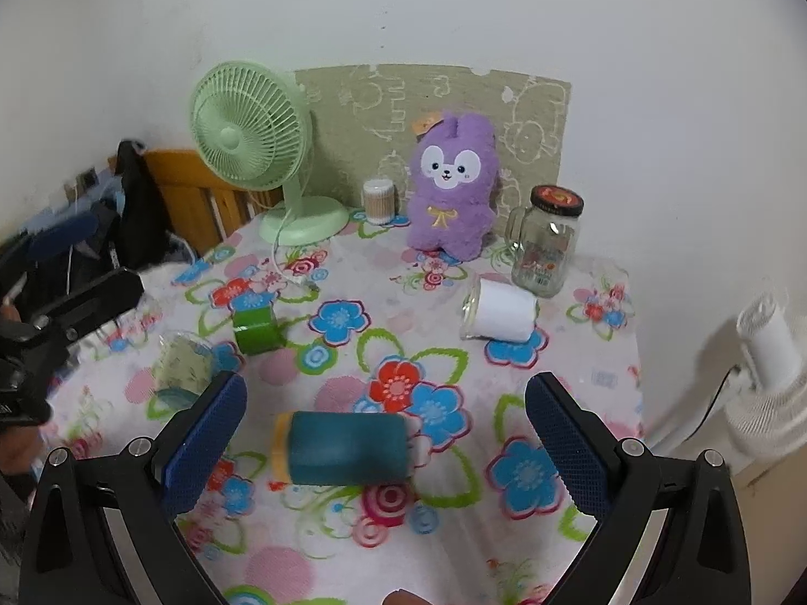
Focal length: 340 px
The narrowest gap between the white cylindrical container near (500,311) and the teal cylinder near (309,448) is 0.143m.
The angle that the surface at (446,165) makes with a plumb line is 34 degrees.
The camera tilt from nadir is 48 degrees.
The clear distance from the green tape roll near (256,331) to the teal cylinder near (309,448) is 0.126m.
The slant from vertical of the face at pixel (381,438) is 78 degrees.
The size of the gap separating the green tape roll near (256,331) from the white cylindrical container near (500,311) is 0.210m.
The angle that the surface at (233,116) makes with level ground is 80 degrees.
